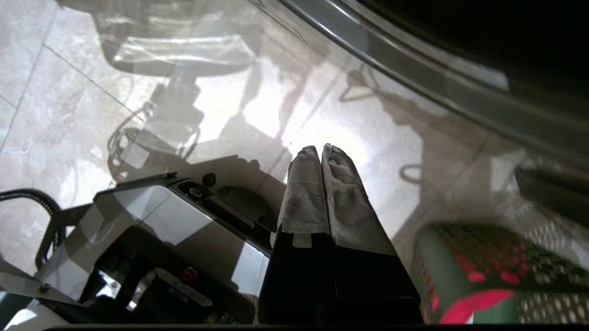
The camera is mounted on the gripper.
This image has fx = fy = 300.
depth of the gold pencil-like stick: gold pencil-like stick not found
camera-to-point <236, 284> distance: 0.456 m
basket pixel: <460, 248>
